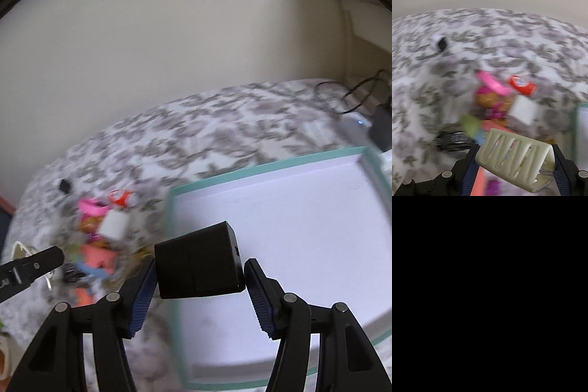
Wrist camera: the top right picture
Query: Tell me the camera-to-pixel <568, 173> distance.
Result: ~6.4 cm
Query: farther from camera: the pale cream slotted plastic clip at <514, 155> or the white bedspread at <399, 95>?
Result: the white bedspread
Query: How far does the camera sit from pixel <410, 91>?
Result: ~29.5 cm
